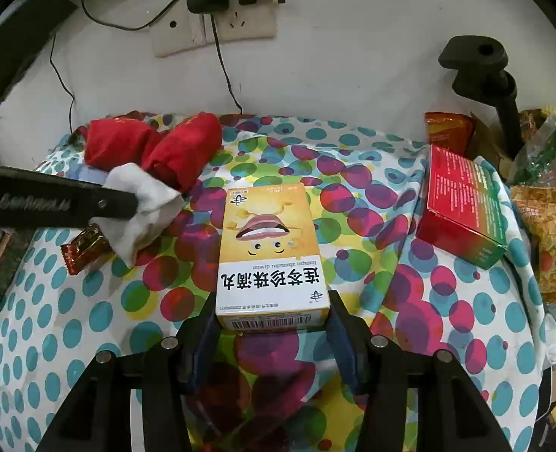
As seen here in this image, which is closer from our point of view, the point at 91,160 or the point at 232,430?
the point at 232,430

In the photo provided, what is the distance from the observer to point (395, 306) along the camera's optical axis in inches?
4.66

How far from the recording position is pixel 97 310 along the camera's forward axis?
122 mm

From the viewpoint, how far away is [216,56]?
23.0cm

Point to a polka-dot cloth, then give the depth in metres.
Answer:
[83, 322], 0.115 metres

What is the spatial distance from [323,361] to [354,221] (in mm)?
103

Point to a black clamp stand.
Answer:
(478, 67)

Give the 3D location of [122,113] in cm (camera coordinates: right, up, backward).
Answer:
(-27.2, 20.3, -31.1)

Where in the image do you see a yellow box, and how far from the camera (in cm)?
(269, 253), 11.3 cm

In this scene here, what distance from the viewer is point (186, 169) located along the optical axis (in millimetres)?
174

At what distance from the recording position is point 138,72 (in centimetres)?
25.2

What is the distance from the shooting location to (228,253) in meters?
0.113

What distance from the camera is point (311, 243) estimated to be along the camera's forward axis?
0.117 metres

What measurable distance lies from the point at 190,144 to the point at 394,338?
201mm

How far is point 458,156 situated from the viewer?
0.562 ft

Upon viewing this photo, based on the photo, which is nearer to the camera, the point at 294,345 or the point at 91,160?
the point at 294,345

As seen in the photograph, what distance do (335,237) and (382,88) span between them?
201mm

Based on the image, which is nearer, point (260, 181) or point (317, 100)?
point (260, 181)

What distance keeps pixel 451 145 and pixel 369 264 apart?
0.232 metres

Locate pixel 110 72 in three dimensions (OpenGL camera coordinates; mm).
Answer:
(-273, 260, -249)
